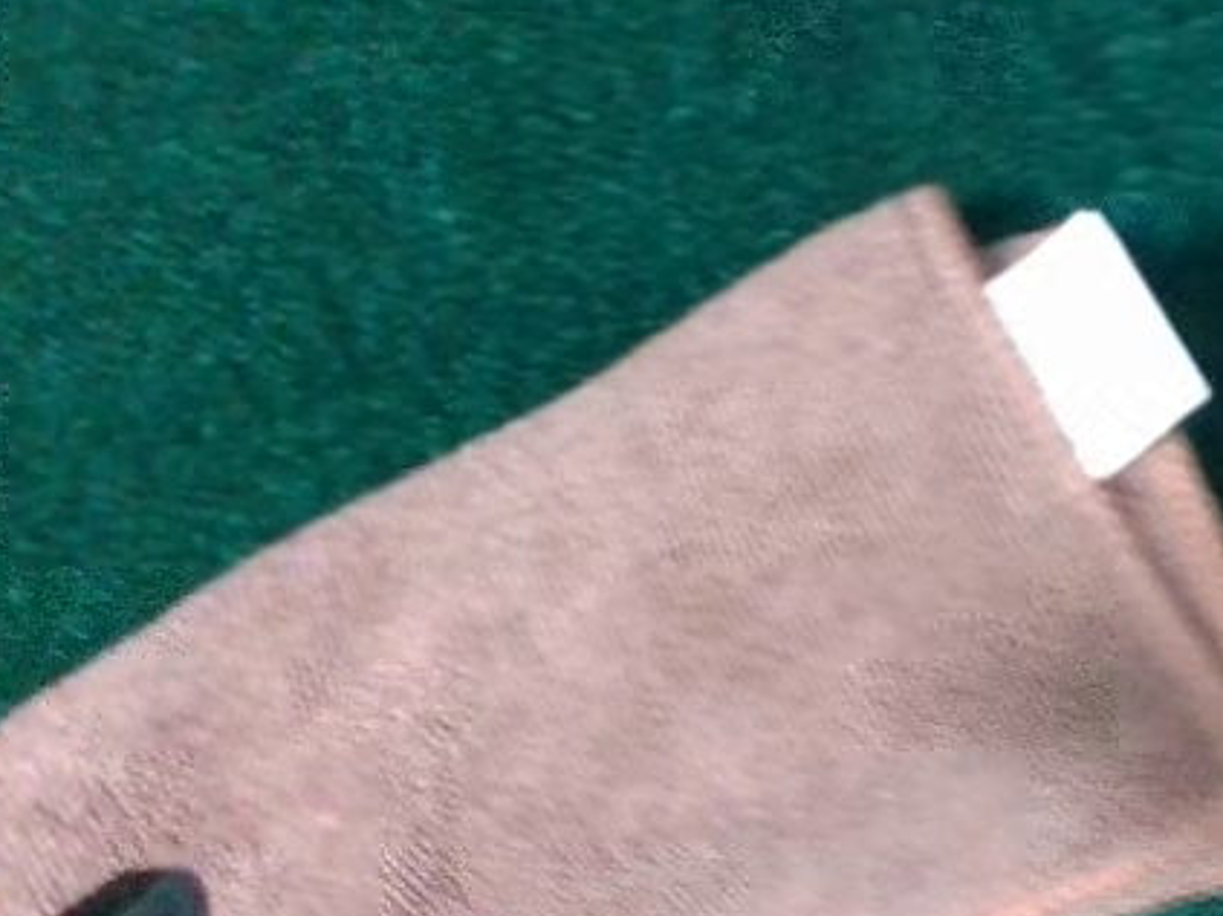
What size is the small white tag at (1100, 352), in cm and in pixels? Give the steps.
Physical span ≈ 2.7 cm
Opposite edges: (1037, 247), (1153, 440)
Span in the image = √((1153 - 1037)² + (440 - 247)²) = 225 px
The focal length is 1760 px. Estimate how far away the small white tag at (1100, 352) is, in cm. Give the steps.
Distance from the camera = focal length × physical span / span in the image = 1760 × 2.7 / 225 = 21.1 cm
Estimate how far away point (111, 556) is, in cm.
24.6
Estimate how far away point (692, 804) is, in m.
0.219
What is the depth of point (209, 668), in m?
0.219
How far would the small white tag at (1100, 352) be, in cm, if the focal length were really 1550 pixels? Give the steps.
Distance from the camera = focal length × physical span / span in the image = 1550 × 2.7 / 225 = 18.6 cm
